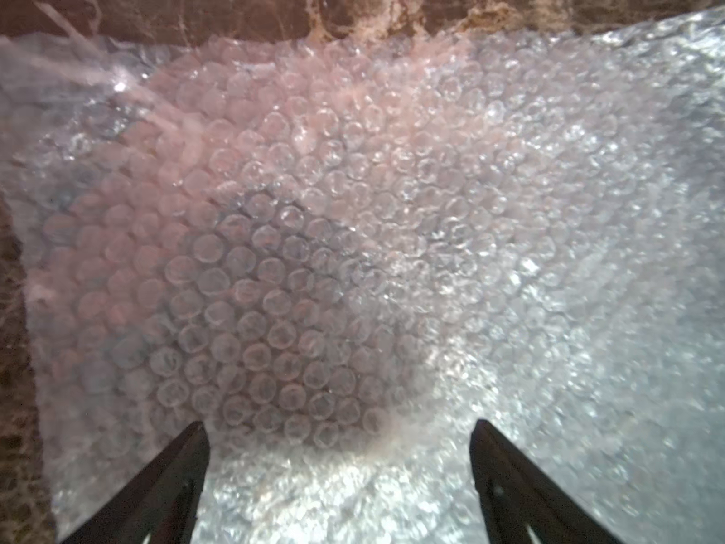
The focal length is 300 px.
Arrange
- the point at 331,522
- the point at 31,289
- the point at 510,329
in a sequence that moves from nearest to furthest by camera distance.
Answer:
the point at 31,289 < the point at 331,522 < the point at 510,329

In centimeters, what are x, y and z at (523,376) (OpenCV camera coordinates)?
(6.8, 4.1, 13.7)

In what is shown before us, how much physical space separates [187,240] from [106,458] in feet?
0.238

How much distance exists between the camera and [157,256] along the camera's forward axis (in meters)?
0.101

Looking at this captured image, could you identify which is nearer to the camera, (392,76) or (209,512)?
(209,512)

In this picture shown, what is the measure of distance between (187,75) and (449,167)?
0.106 meters

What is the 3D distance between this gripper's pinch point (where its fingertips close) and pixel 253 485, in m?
0.041

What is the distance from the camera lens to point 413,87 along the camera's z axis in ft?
0.416

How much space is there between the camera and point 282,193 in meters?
0.112

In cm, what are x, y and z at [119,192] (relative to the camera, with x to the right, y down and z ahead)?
(-8.4, -2.6, 9.8)

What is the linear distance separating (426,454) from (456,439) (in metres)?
0.014

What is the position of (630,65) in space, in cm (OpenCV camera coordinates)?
(12.8, -9.3, 15.5)

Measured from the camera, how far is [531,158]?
0.457 feet

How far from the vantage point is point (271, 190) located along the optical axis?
111 millimetres

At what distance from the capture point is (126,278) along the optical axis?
0.098 m

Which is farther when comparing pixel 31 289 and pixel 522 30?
pixel 522 30

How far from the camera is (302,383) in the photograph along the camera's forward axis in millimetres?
113

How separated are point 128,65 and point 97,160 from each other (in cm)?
3.4

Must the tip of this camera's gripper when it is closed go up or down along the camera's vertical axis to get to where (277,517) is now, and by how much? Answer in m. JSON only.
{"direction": "down", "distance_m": 0.035}

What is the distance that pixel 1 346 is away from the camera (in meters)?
0.088

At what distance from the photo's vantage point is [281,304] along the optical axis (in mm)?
111

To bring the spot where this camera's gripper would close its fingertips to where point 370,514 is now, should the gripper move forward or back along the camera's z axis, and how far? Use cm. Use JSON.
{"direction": "forward", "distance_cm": 2.3}

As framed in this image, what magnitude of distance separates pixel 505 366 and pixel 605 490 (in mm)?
71

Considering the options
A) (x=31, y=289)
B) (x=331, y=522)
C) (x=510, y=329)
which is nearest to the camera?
(x=31, y=289)

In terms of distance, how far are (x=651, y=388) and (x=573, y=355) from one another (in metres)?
0.044

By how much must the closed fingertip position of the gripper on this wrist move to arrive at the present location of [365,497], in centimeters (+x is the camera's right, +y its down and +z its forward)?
(0.9, 3.2, 2.2)
